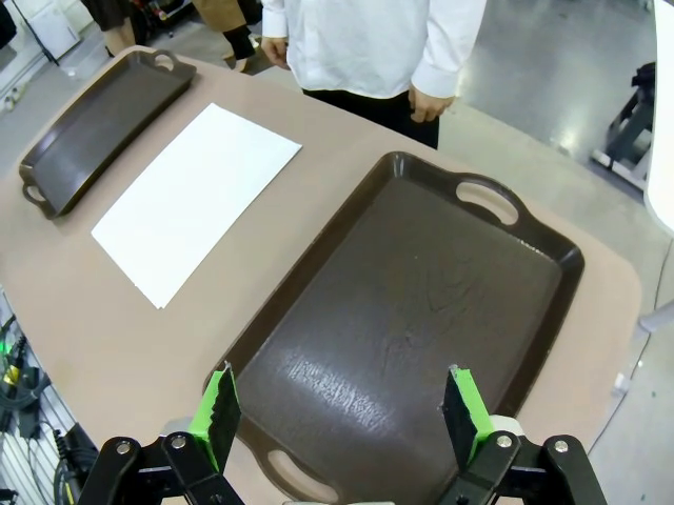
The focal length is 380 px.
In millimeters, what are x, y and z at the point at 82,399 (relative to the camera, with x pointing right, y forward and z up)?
(-348, 411, -186)

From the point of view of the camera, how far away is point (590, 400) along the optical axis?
0.35 m

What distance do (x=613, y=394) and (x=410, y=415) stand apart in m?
1.27

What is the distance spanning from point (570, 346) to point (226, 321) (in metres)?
0.41

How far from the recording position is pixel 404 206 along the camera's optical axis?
465 mm

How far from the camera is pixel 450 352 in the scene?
0.39 metres

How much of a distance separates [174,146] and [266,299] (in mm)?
342

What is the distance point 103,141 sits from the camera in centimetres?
60.5

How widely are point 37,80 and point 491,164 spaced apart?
3.97 meters

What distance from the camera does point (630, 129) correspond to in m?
1.32

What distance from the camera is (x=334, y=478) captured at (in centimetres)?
34.7

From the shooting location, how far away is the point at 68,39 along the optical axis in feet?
8.25

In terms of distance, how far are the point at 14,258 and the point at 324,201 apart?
59.9cm

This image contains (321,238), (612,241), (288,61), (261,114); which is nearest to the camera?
(321,238)

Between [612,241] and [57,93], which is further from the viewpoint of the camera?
[57,93]

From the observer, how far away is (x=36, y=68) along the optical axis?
2.58m

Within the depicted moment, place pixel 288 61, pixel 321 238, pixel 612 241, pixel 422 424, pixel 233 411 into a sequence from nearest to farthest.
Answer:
pixel 233 411 < pixel 422 424 < pixel 321 238 < pixel 288 61 < pixel 612 241

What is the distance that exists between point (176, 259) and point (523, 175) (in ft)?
5.08

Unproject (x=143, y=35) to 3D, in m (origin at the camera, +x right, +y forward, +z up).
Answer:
(-1.471, 2.239, 1.718)

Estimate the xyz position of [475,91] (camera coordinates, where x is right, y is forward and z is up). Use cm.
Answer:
(71.8, 176.8, 90.0)

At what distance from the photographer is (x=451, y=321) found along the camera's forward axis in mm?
401

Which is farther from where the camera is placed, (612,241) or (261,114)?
(612,241)
